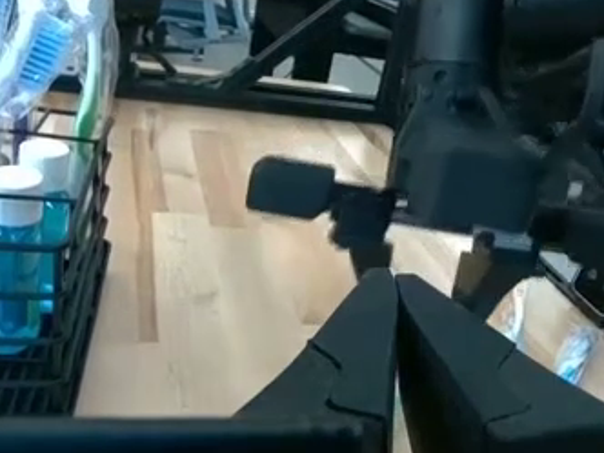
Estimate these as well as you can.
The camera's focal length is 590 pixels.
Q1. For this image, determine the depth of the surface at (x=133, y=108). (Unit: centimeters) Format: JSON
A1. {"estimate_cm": 53.5}

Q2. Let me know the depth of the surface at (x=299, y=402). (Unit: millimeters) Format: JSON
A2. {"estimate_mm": 62}

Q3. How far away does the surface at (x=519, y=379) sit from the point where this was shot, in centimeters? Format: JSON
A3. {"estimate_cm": 6.6}

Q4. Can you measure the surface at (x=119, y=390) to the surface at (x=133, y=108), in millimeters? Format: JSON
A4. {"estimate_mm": 331}

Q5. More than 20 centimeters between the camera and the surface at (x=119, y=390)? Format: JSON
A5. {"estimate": true}

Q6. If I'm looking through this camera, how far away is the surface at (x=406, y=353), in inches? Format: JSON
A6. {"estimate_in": 3.5}

